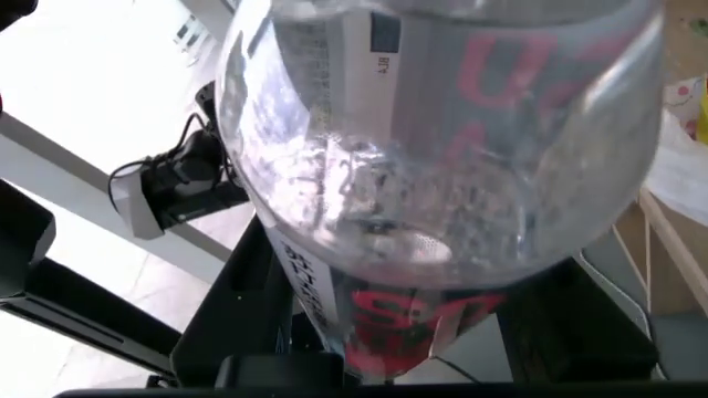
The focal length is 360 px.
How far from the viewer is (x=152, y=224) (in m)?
0.590

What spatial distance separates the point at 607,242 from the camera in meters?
1.097

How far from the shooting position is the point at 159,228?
59.4cm

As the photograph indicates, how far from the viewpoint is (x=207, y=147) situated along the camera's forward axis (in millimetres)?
534

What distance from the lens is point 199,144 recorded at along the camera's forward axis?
0.534 meters

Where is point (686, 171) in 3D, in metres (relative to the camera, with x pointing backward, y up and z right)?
(-0.390, 0.028, 0.364)

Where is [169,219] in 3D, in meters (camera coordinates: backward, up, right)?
(-0.595, -0.036, -0.305)

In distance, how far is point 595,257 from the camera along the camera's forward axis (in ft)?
3.601

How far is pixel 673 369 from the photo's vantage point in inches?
33.87

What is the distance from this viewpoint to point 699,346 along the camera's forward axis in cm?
85.7

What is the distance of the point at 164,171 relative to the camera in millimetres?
556
